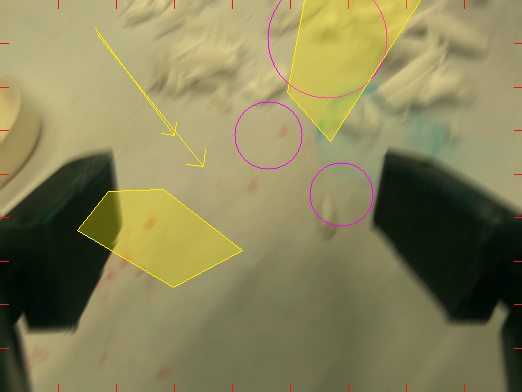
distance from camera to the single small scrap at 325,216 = 13 cm
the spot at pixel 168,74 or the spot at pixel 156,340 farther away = the spot at pixel 168,74
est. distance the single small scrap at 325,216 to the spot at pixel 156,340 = 8 cm
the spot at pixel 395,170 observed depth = 10 cm
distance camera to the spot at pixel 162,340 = 12 cm
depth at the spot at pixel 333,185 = 14 cm
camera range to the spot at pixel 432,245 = 9 cm
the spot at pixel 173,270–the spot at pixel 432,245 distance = 9 cm
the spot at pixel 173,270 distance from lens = 13 cm
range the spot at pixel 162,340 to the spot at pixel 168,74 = 14 cm
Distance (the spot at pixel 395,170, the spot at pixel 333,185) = 4 cm
